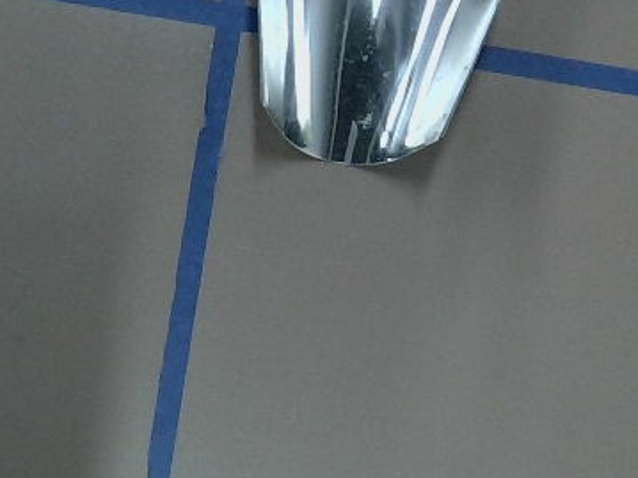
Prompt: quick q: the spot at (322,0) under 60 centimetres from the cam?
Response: Yep

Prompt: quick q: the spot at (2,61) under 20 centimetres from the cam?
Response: Nope

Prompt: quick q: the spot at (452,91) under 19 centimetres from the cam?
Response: Nope

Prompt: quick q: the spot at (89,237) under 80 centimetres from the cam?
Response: Yep

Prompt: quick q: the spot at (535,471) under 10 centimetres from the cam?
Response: Nope

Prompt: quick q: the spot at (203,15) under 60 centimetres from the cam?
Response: Yep

